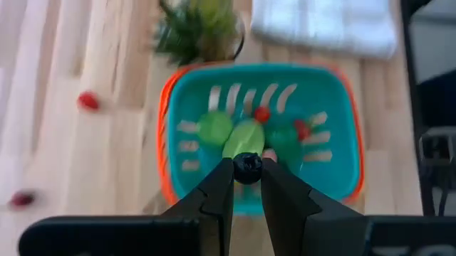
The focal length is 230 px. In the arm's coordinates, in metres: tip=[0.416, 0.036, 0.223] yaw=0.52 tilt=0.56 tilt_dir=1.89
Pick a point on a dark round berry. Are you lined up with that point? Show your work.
Dark round berry: at (247, 162)
Going straight down, the gripper lands at: (250, 170)
Error right in the image ~ -0.003 m
Error up in the image ~ 0.003 m
Image right, in the arm's axes = (cos(yaw), sin(yaw)) = (cos(0.52), sin(0.52)) = (0.868, 0.497)
Image up, in the arm's axes = (-sin(yaw), cos(yaw)) = (-0.497, 0.868)
Move = error right * image right + error up * image up = -0.003 * (0.868, 0.497) + 0.003 * (-0.497, 0.868) = (-0.004, 0.001) m
Target = tip + move = (0.416, 0.036) + (-0.004, 0.001) = (0.412, 0.037) m
Length of the move = sqrt((-0.004)**2 + 0.001**2) = 0.004 m
Lined up (within 0.02 m)? 0.004 < 0.02, so yes
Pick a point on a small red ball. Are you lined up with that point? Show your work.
Small red ball: at (303, 129)
Going straight down, the gripper lands at: (250, 170)
Error right in the image ~ 0.120 m
Error up in the image ~ 0.064 m
Image right, in the arm's axes = (cos(yaw), sin(yaw)) = (cos(0.52), sin(0.52)) = (0.868, 0.497)
Image up, in the arm's axes = (-sin(yaw), cos(yaw)) = (-0.497, 0.868)
Move = error right * image right + error up * image up = 0.120 * (0.868, 0.497) + 0.064 * (-0.497, 0.868) = (0.072, 0.115) m
Target = tip + move = (0.416, 0.036) + (0.072, 0.115) = (0.488, 0.151) m
Length of the move = sqrt(0.072**2 + 0.115**2) = 0.136 m
Lined up (within 0.02 m)? 0.136 >= 0.02, so no
